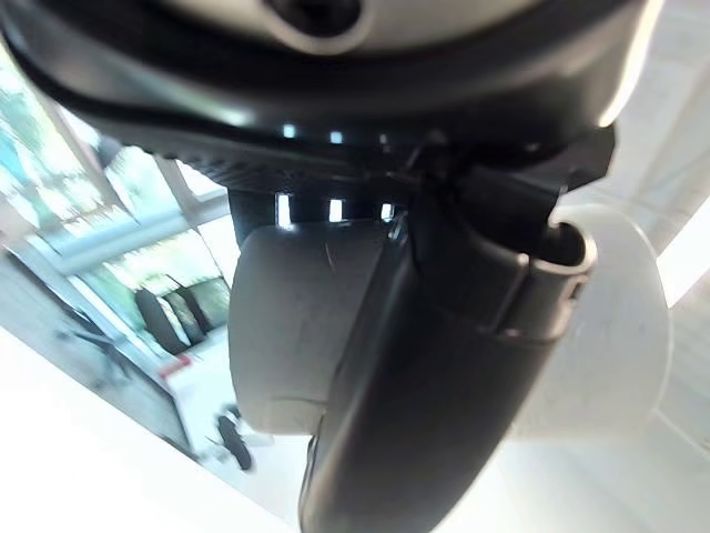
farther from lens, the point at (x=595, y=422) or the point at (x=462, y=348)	the point at (x=595, y=422)
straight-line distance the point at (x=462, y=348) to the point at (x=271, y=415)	77 mm
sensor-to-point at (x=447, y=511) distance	86 mm
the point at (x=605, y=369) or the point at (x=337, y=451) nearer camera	the point at (x=337, y=451)
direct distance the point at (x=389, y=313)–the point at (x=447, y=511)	58 mm
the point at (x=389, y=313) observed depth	65 mm
